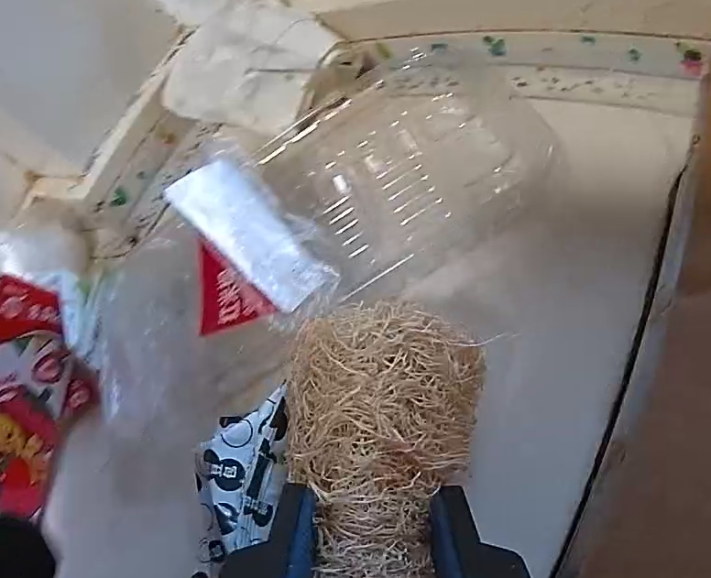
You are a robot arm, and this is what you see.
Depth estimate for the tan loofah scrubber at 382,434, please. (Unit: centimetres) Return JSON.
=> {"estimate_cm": 11.6}
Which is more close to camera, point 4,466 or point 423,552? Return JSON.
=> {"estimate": "point 423,552"}
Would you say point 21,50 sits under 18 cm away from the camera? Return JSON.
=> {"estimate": false}
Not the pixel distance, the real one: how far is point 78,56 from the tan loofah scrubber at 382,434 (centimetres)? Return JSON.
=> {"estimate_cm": 28.7}
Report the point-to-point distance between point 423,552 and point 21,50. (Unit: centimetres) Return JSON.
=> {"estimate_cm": 31.0}
